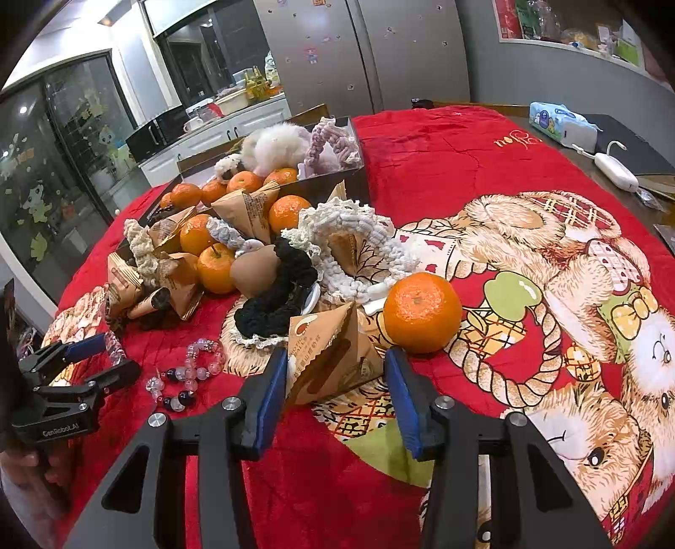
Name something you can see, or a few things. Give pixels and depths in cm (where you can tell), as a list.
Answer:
- egg (255, 270): 15.8 cm
- tissue pack (561, 123)
- mandarin (422, 313): 11.0 cm
- brown triangular snack packet (328, 359): 10.0 cm

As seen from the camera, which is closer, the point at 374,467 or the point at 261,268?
the point at 374,467

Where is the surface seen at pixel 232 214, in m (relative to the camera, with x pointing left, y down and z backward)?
(0.076, -0.053, -0.175)

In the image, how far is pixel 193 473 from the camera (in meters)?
0.10

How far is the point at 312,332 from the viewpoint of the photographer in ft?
0.34

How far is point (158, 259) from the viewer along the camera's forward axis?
6.68 inches

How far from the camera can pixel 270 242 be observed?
0.636 feet

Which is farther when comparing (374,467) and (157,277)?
(157,277)

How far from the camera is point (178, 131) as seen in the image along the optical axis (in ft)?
4.61

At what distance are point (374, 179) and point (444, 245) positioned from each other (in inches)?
4.60

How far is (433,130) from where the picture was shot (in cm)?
31.5

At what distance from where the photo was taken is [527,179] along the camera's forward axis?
0.20 m

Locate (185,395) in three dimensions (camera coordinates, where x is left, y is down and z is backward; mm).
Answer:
(91, 65, -127)

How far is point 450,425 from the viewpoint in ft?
0.20

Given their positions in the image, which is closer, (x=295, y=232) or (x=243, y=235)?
(x=295, y=232)

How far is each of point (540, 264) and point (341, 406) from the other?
154 mm

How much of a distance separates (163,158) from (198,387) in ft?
6.73

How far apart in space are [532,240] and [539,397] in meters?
0.12
